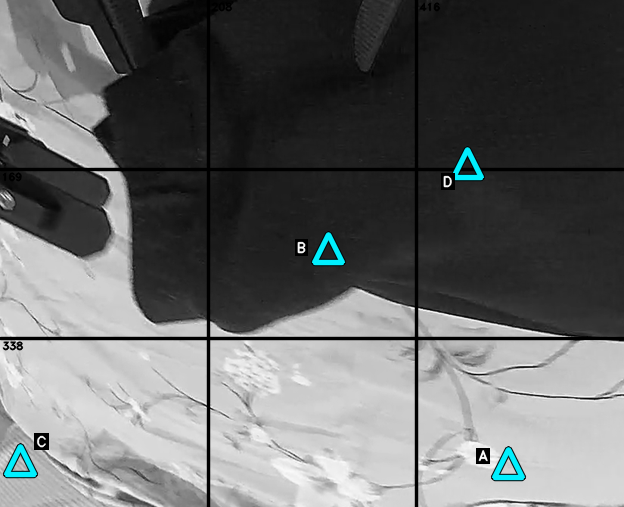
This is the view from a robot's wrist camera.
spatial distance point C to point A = 82.8 cm
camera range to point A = 29.4 cm
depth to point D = 12.6 cm
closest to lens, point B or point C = point B
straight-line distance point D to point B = 5.1 cm
